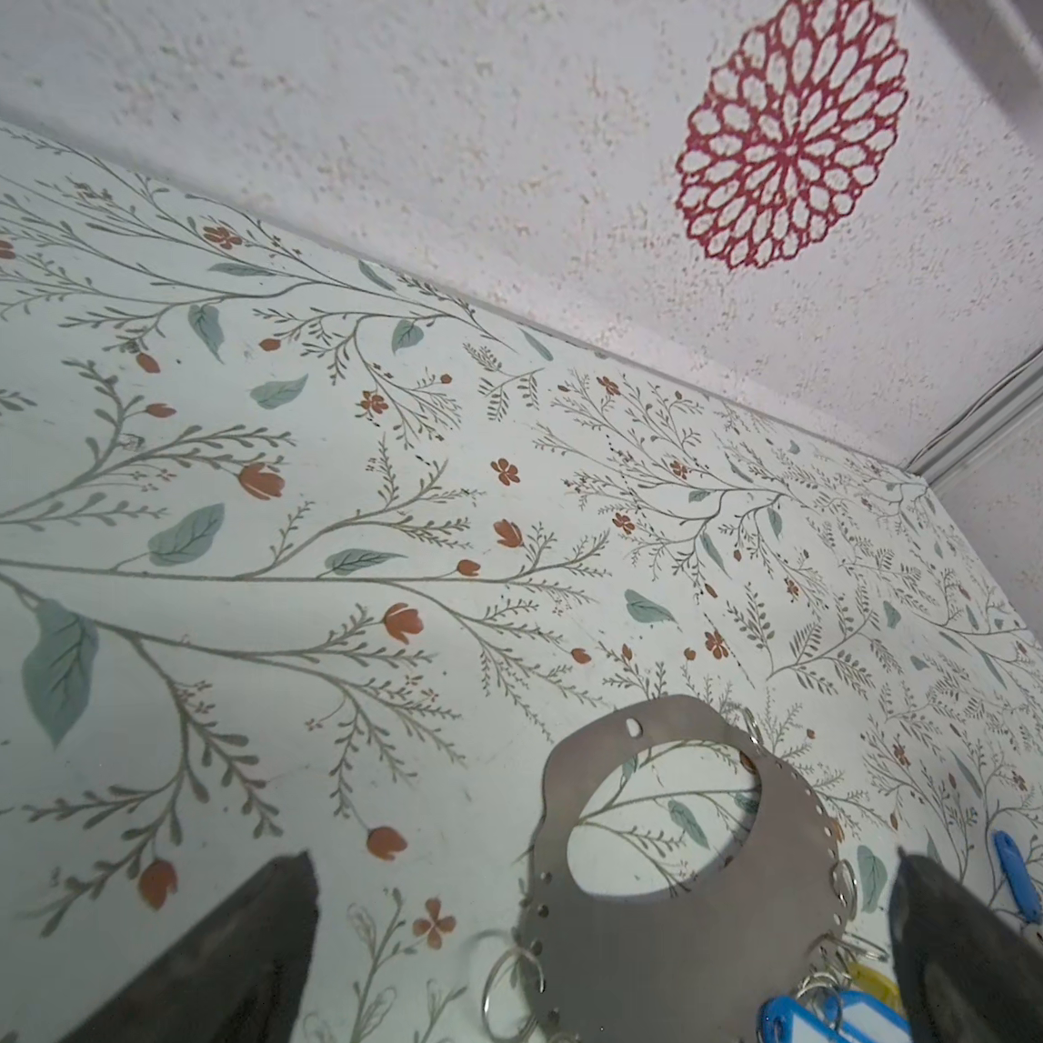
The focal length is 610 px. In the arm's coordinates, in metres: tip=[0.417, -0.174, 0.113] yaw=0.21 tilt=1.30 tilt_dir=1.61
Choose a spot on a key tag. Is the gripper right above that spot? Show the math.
Key tag: at (873, 1025)
Going straight down, the gripper lands at: (371, 1021)
Error right in the picture ≈ 0.201 m
Error up in the picture ≈ 0.013 m
Picture right, in the arm's axes = (cos(yaw), sin(yaw)) = (cos(0.21), sin(0.21)) = (0.978, 0.208)
Picture up, in the arm's axes = (-sin(yaw), cos(yaw)) = (-0.208, 0.978)
Move = error right × picture right + error up × picture up = 0.201 × (0.978, 0.208) + 0.013 × (-0.208, 0.978) = (0.194, 0.055) m
Target = tip + move = (0.417, -0.174) + (0.194, 0.055) = (0.611, -0.119) m
Distance to move = √(0.194² + 0.055²) = 0.202 m
Lined up (within 0.02 m)? 0.202 ≥ 0.02, so no
